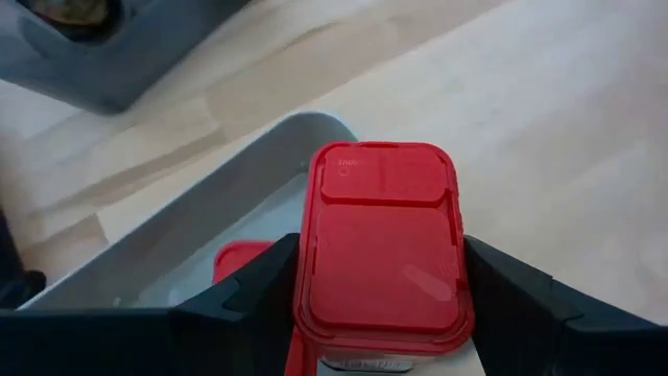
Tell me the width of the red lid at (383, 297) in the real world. 1.8 inches
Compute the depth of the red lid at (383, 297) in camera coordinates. 3.4 inches
